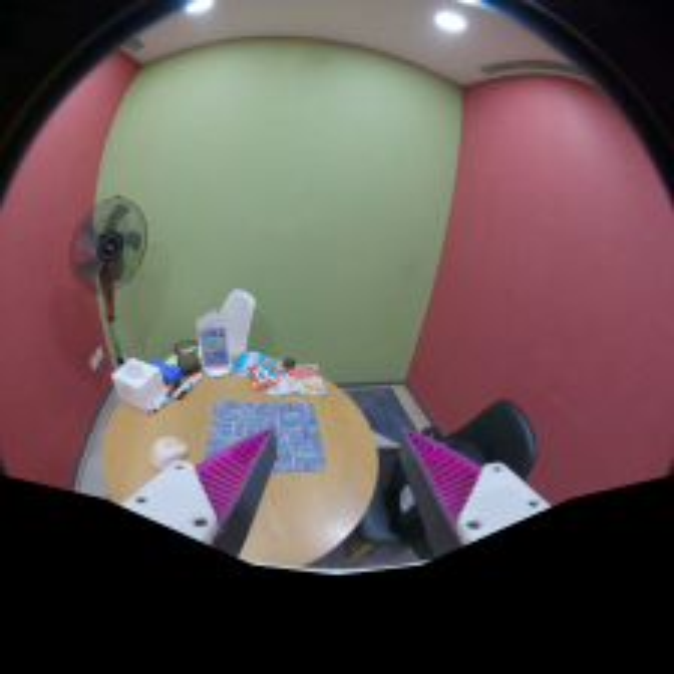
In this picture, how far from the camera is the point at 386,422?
180 centimetres

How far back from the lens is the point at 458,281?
156 centimetres

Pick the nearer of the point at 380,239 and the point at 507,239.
the point at 507,239

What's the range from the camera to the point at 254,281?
151 centimetres

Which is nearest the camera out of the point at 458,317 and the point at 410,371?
the point at 458,317

